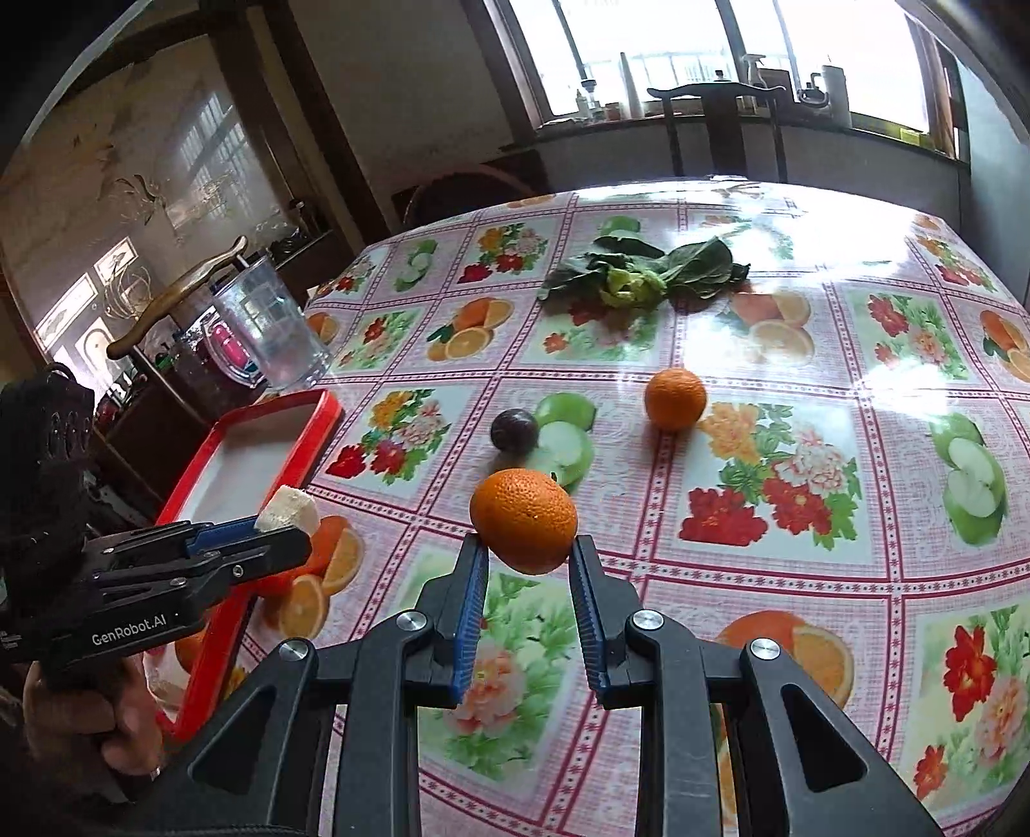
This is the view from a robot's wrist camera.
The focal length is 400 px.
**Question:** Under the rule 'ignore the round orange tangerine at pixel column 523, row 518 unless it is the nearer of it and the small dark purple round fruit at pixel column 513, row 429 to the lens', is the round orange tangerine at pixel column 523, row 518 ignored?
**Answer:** no

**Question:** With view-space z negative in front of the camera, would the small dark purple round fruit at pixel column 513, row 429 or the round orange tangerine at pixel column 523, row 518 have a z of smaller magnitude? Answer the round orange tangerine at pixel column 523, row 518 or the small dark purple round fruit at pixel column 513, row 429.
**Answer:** the round orange tangerine

